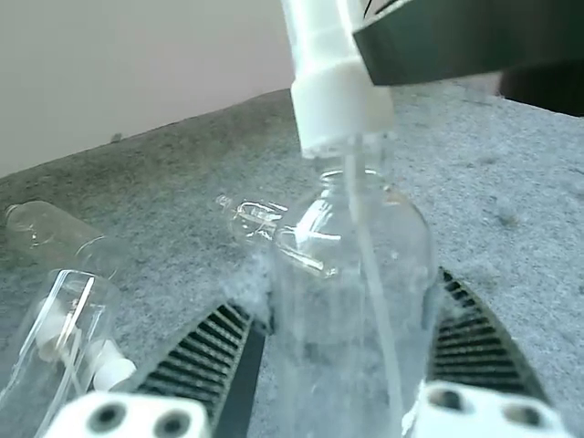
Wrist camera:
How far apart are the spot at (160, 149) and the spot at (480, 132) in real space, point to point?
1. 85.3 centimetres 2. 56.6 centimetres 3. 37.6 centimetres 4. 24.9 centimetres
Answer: 3
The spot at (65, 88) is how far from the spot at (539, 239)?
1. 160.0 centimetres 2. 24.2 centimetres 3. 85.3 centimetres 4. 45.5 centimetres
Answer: 4
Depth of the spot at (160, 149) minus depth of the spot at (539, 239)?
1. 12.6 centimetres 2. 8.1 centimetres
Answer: 1
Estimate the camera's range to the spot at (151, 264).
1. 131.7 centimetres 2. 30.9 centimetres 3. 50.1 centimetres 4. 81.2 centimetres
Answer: 2
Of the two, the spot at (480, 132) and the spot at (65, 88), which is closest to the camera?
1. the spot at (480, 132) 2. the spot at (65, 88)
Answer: 2
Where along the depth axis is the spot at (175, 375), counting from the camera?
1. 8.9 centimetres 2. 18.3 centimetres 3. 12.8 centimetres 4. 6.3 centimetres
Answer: 1
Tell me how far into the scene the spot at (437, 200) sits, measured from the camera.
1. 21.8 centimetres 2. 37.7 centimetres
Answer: 2
